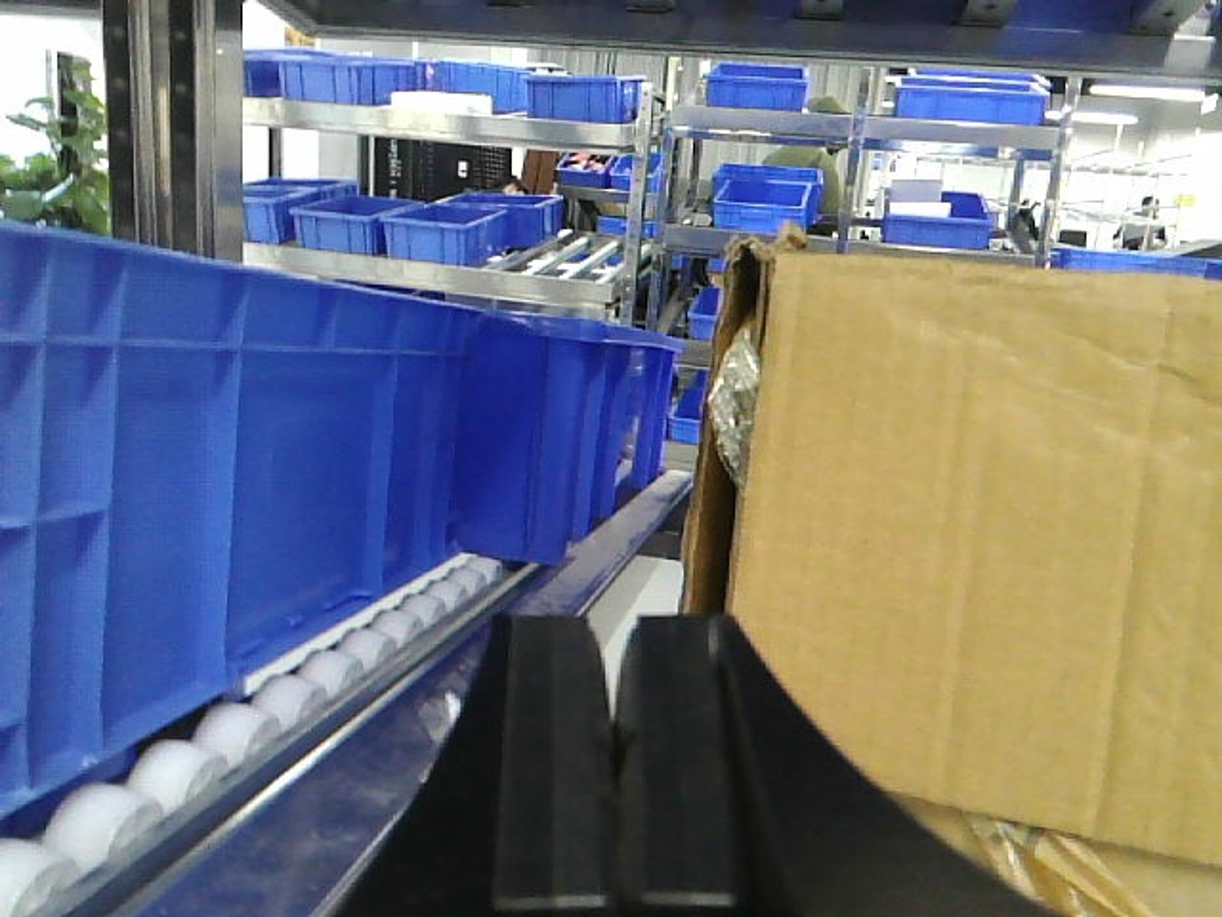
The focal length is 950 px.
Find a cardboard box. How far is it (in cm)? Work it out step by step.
Location: (969, 545)
Endpoints: (947, 805), (982, 264)
Size in pixels = √((982 - 947)² + (805 - 264)²) = 542 px
Actual size ≈ 15.3 cm
Distance from the camera = focal length × actual size / size in pixels = 950 × 15.3 / 542 = 26.8 cm
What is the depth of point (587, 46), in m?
0.88
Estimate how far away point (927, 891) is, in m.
0.07
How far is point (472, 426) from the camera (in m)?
0.61
